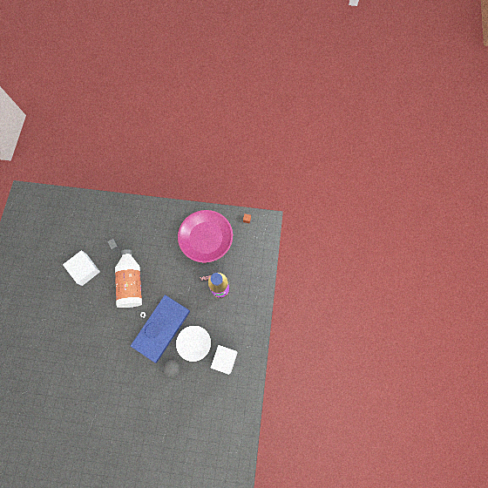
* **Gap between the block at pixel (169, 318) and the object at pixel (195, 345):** 19 millimeters
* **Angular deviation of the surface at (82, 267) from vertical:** 90°
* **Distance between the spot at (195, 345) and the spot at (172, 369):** 93 millimeters
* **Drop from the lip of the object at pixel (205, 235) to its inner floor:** 18 millimeters
